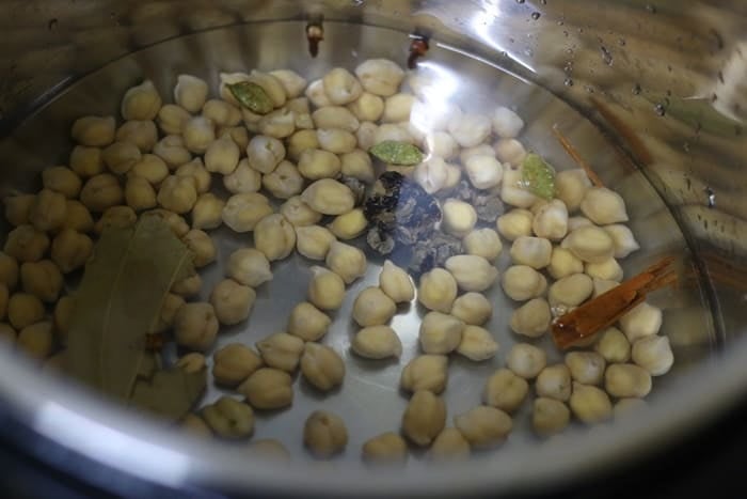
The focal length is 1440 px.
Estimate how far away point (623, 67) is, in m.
0.40
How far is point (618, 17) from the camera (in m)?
0.39
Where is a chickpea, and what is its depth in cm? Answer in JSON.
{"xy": [483, 425], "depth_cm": 34.5}
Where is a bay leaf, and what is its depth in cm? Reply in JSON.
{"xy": [123, 301], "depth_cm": 35.3}
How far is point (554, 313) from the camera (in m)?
0.37
